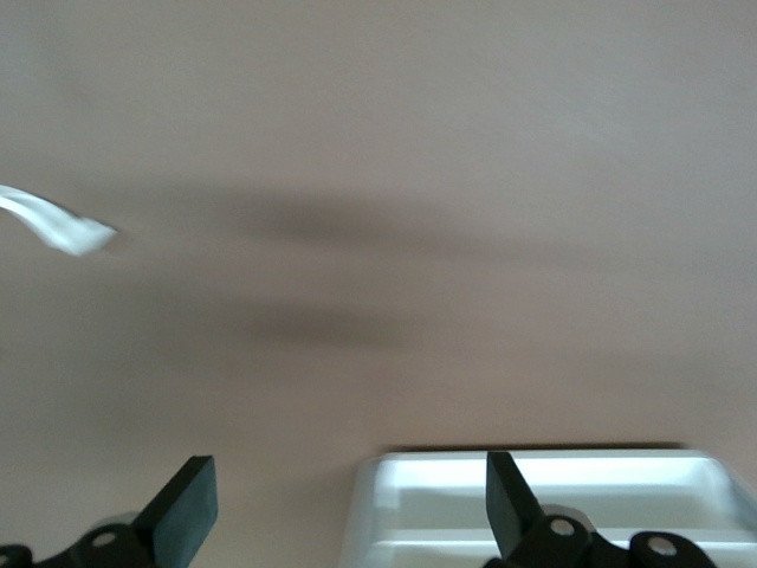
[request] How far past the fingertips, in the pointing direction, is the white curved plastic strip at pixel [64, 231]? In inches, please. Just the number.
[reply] 7.6
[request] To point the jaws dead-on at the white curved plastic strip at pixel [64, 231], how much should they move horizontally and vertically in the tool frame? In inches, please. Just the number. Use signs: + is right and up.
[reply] -9.2, 3.5
